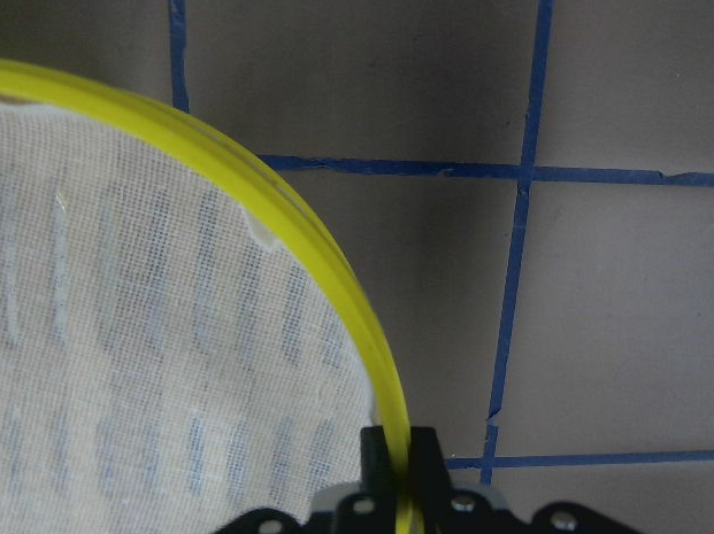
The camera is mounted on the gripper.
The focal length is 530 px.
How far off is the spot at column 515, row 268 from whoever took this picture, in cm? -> 39.5cm, roughly.
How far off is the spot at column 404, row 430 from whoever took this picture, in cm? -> 14.5cm, roughly.
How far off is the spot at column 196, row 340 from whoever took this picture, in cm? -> 18.2cm, roughly.
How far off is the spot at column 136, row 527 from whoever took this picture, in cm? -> 19.7cm, roughly.
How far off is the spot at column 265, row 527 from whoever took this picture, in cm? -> 10.4cm, roughly.
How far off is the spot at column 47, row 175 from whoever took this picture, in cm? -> 16.6cm, roughly.
